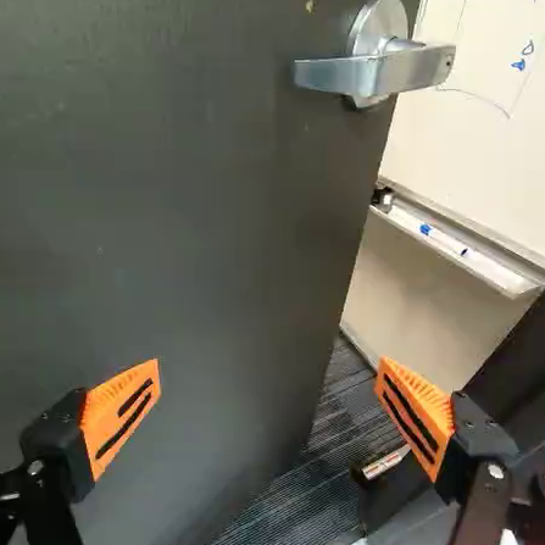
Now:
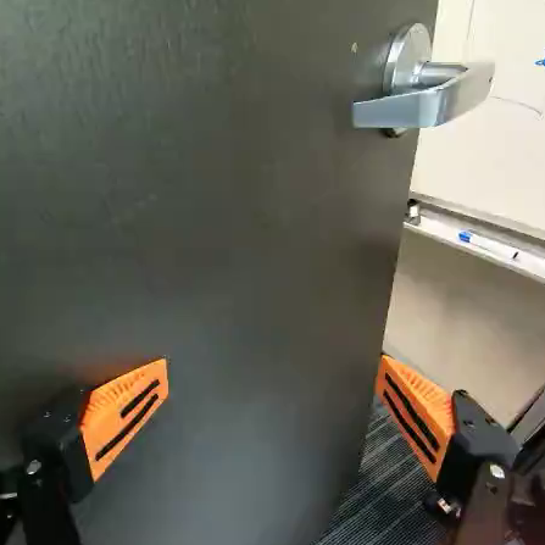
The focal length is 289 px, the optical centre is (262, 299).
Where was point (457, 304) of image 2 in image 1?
[416, 296]
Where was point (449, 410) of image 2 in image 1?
on the gripper
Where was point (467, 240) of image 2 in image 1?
[426, 233]
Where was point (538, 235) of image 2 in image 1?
[488, 235]
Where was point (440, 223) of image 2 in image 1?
[408, 214]
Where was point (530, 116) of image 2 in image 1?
[498, 117]
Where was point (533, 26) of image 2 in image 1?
[514, 26]
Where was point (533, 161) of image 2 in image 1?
[494, 162]
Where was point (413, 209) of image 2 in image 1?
[387, 197]
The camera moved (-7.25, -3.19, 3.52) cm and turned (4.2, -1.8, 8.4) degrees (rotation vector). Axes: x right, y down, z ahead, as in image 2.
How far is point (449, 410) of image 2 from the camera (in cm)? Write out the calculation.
Same point in image 1: it moves with the camera, so can't triangulate
Estimated depth ≈ 13.0 cm
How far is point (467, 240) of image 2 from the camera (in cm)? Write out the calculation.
Same point in image 1: (426, 233)
Lens distortion: small
With the camera's turn undone = (426, 233) rotated by (-4.2, 1.8, -8.4) degrees = (425, 230)
Parallax in x = 425 - 467 = -42 px
Pixels from centre = 425 - 262 = 163 px
Depth = (focal length * move right - pixels from centre * move ahead) / parallax = (289 * (-7.25) - 163 * 3.52) / (-42) = (-2095.25 - 573.76) / (-42) = -2669.01 / (-42) = 63.5 cm
